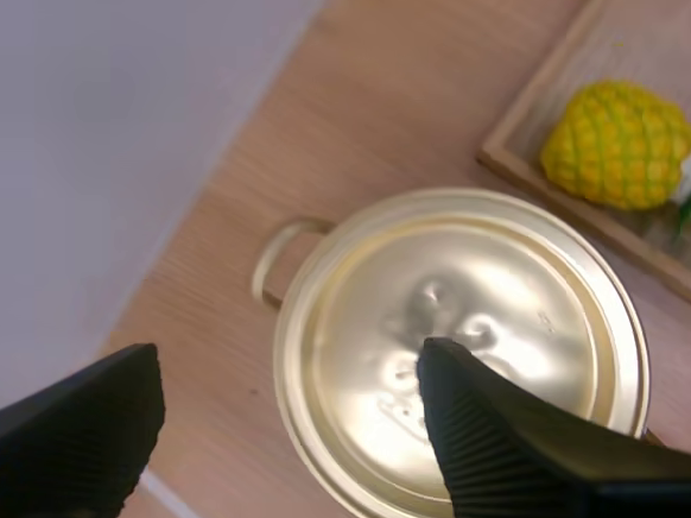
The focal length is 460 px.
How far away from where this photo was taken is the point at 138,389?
106 millimetres

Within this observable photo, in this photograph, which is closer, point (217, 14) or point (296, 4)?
point (217, 14)

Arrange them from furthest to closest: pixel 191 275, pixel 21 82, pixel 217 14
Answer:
pixel 191 275 > pixel 217 14 > pixel 21 82

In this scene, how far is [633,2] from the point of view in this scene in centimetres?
26.2

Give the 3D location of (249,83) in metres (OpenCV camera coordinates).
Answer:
(-0.062, -0.114, 0.299)

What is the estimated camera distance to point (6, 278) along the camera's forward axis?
229mm

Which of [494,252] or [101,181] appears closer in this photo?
[494,252]

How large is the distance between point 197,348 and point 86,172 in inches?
5.82

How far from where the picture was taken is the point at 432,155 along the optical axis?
29.5cm

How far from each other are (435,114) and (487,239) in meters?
0.112

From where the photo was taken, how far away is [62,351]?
12.23 inches

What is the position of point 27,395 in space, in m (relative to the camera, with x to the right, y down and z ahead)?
(-0.214, 0.092, 0.309)

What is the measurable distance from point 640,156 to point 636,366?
96 mm

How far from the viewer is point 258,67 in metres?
0.295

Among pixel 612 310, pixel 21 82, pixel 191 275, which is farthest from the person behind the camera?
pixel 191 275

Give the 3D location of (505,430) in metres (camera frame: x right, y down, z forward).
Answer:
(0.024, 0.026, 0.070)

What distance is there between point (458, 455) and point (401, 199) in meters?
0.151

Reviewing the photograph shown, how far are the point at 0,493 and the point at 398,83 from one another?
0.947 feet

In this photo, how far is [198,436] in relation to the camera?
1.076 ft

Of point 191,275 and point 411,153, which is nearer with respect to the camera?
point 411,153

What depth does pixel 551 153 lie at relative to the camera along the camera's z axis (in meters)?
0.236

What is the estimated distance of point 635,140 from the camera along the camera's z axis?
0.211 meters

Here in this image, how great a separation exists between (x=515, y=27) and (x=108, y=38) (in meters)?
0.232
